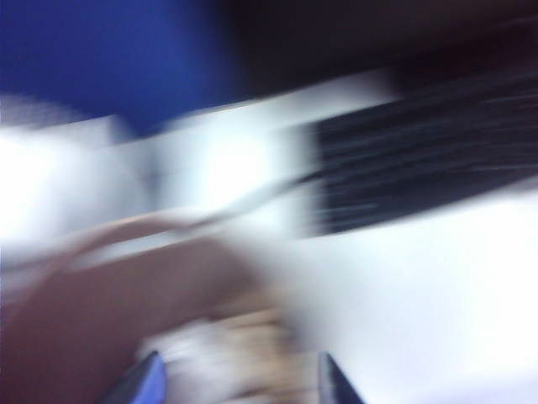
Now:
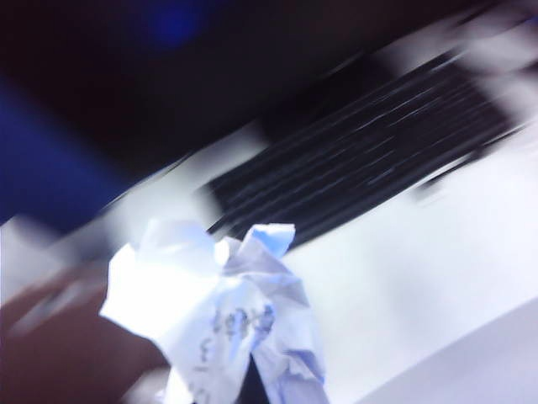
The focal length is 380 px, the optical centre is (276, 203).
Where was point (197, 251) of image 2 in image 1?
moved
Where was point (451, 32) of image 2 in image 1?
out of view
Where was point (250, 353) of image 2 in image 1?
moved
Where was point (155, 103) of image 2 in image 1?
[258, 23]
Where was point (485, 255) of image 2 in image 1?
out of view
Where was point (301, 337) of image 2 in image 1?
moved
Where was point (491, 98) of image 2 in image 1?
out of view
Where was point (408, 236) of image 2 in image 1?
[480, 242]
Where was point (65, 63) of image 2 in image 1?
out of view
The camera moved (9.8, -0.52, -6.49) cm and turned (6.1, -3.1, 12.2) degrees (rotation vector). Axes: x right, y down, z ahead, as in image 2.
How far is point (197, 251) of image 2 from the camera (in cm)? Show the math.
Same point in image 1: it moved, so can't triangulate
Estimated depth ≈ 11.6 cm
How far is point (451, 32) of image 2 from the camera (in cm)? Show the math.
Same point in image 1: out of view, so can't triangulate
Estimated depth ≈ 60.8 cm
